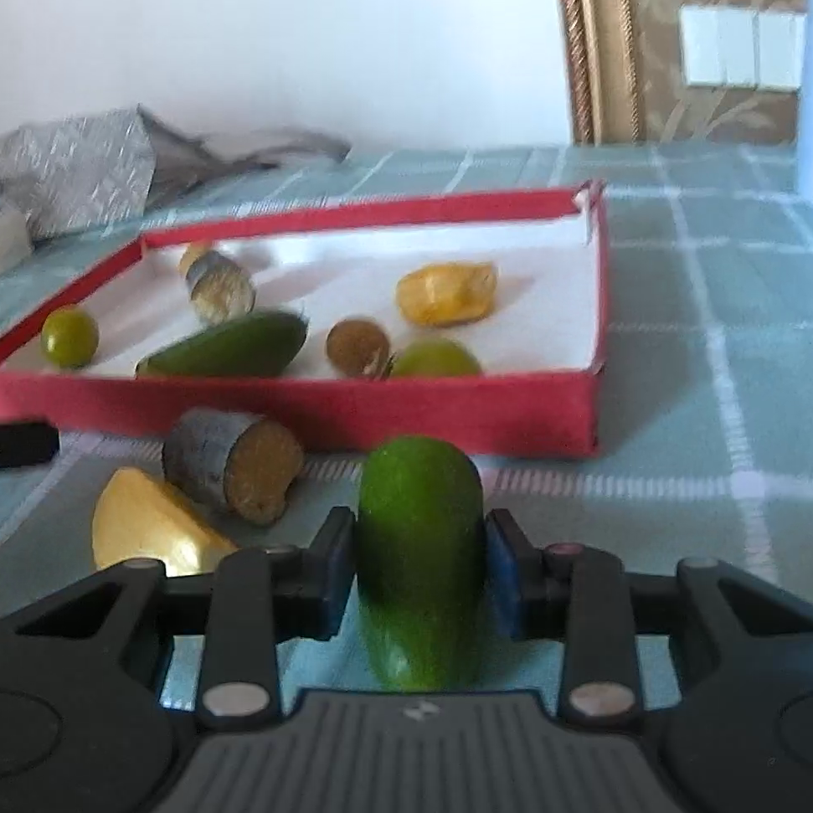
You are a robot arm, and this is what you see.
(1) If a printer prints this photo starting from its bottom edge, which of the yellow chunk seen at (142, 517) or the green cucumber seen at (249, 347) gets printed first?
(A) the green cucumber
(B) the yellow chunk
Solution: B
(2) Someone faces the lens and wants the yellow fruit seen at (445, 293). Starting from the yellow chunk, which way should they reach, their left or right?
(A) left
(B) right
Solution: A
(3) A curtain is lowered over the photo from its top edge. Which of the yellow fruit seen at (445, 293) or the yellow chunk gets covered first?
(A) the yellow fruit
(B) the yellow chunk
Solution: A
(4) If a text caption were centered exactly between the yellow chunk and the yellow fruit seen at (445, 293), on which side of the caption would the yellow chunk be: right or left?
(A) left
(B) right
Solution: A
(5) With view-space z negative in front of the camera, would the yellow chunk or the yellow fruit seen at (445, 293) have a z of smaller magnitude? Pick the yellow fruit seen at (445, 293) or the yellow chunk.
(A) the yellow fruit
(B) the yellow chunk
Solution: B
